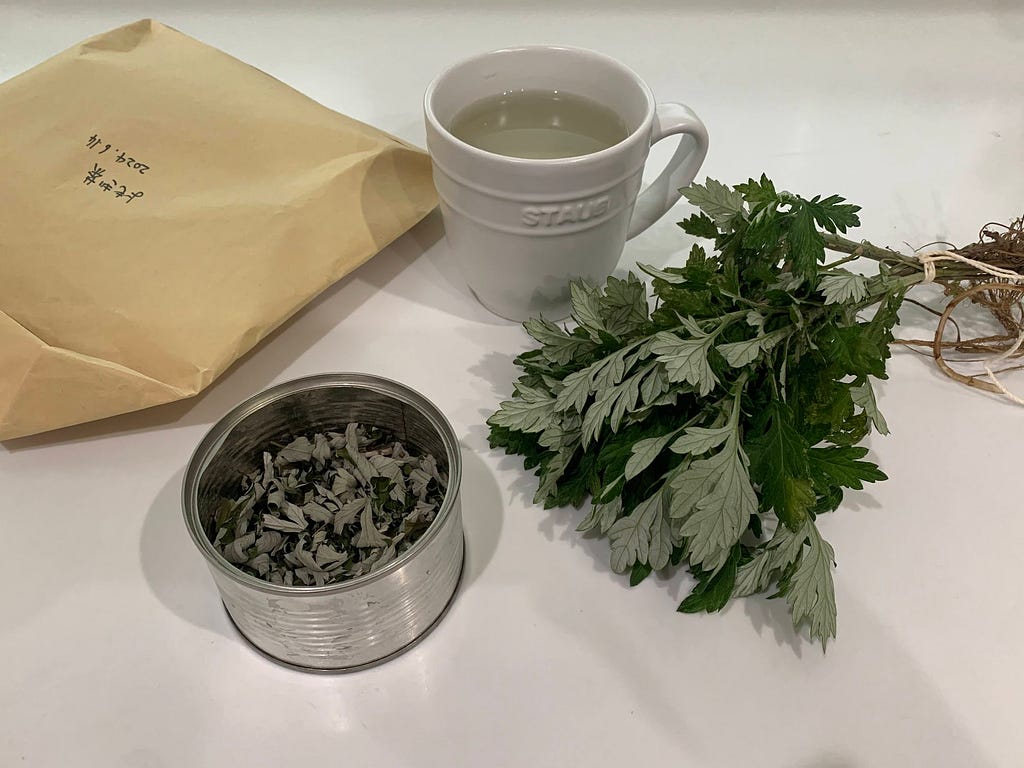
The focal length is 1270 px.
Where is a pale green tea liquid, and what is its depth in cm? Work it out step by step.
Position in the image: (540, 125)
Endpoints: (452, 123), (628, 131)
Span in pixels = sqrt((628 - 452)**2 + (131 - 123)**2) = 176 px
Physical span ~ 7.3 cm
Distance from the camera = focal length * physical span / span in pixels = 1270 * 7.3 / 176 = 52.7 cm
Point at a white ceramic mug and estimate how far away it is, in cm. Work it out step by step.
Position in the image: (551, 196)
Endpoints: (465, 278), (639, 79)
Span in pixels = sqrt((639 - 465)**2 + (278 - 79)**2) = 264 px
Physical span ~ 10.5 cm
Distance from the camera = focal length * physical span / span in pixels = 1270 * 10.5 / 264 = 50.5 cm
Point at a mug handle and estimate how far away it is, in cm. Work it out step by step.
Position in the image: (675, 166)
Endpoints: (633, 237), (691, 110)
Span in pixels = sqrt((691 - 633)**2 + (237 - 110)**2) = 140 px
Physical span ~ 5.8 cm
Distance from the camera = focal length * physical span / span in pixels = 1270 * 5.8 / 140 = 52.6 cm
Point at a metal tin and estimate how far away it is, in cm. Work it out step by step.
Position in the image: (354, 601)
Endpoints: (299, 380), (363, 667)
Span in pixels = sqrt((363 - 299)**2 + (667 - 380)**2) = 294 px
Physical span ~ 9.9 cm
Distance from the camera = focal length * physical span / span in pixels = 1270 * 9.9 / 294 = 42.8 cm
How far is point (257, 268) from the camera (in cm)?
50.6
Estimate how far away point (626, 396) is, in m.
0.44
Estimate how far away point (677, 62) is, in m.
0.71
